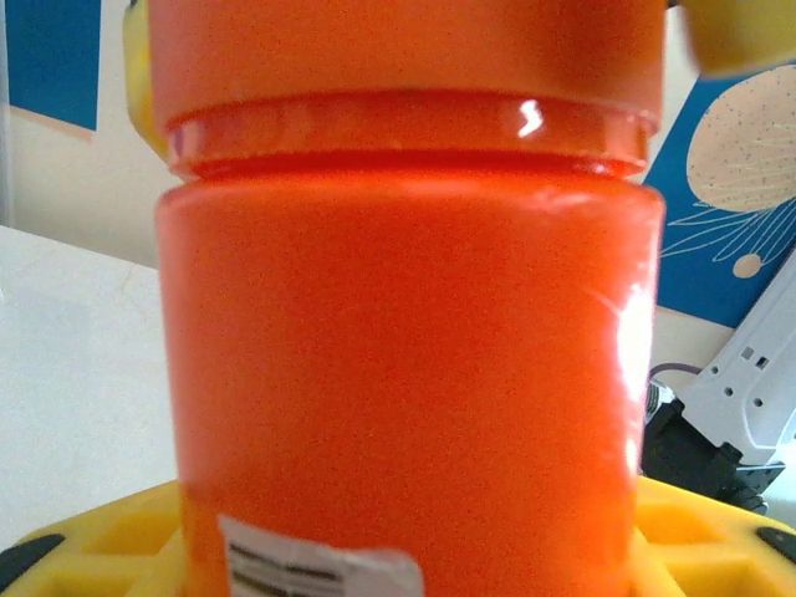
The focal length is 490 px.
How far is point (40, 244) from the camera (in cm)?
56.5
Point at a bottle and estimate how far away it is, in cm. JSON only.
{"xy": [411, 348], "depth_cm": 4.8}
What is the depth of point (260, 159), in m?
0.049
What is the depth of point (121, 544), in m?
0.066
